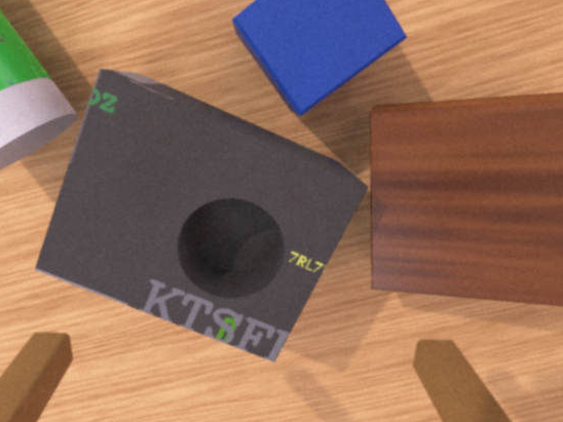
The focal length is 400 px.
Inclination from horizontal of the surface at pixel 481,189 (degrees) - 20°
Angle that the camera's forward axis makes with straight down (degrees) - 18°
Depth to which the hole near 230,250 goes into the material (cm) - 2.2 centimetres
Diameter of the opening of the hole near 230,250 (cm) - 3.7 centimetres
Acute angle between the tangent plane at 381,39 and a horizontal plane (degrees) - 0°
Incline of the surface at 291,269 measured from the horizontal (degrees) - 0°
